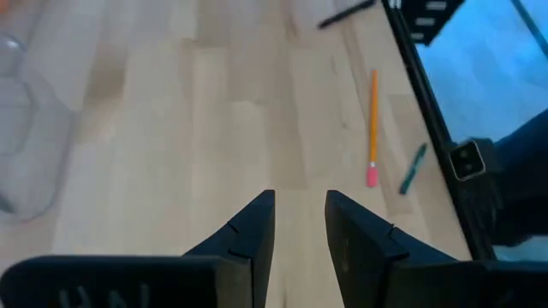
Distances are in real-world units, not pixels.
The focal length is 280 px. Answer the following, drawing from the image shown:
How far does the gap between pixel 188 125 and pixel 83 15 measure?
0.840 ft

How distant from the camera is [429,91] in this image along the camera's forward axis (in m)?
0.43

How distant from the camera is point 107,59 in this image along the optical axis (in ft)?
1.28

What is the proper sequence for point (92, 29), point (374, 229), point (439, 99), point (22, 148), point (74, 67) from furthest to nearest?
point (439, 99) → point (92, 29) → point (74, 67) → point (22, 148) → point (374, 229)

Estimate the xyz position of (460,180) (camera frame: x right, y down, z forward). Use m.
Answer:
(0.238, 0.031, 0.356)

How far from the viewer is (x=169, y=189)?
0.33 m

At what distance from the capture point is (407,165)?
37.3cm

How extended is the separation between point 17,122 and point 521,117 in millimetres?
2004

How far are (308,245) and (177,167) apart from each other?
0.597 ft

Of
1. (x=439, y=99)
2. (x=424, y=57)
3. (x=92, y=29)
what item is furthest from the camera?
(x=424, y=57)

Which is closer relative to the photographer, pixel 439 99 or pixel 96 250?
pixel 96 250

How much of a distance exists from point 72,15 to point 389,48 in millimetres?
501

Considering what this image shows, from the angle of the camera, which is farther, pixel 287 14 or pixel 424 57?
pixel 424 57

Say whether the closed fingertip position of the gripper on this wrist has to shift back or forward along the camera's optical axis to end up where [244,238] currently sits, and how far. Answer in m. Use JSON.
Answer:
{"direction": "back", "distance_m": 0.043}

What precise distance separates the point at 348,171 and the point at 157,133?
25.0 cm

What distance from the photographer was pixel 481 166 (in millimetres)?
325

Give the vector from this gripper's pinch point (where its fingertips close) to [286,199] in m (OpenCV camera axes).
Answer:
(0.002, 0.033, 0.226)

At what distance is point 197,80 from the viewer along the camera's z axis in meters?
0.39

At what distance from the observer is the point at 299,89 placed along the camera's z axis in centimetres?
40.5

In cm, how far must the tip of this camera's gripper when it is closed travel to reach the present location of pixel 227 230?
4.4

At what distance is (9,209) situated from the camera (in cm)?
29.8

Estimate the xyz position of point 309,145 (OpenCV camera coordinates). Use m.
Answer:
(0.044, -0.016, 0.370)

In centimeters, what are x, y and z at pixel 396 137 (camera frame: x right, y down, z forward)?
(17.0, -2.8, 39.0)

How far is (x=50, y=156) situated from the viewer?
326mm

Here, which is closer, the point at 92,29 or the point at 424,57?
the point at 92,29

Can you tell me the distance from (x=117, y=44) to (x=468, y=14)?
219.9cm

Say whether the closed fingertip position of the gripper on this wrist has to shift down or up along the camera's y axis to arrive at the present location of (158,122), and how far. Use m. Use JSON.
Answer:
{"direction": "up", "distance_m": 0.064}
